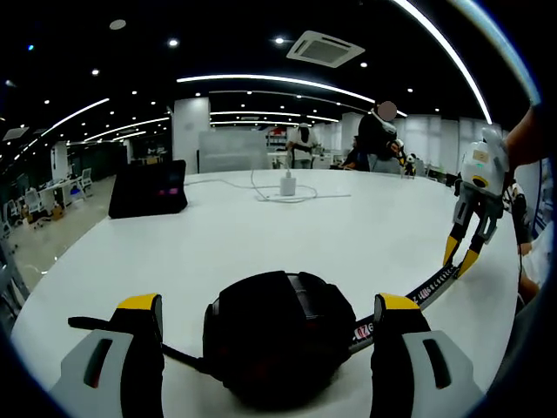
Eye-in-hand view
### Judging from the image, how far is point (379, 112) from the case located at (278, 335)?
1690 mm

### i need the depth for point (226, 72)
2864 mm

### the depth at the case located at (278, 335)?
60 mm

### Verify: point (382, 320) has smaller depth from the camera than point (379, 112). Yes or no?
yes

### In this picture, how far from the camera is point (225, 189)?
648 mm

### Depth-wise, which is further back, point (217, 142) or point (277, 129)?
point (277, 129)

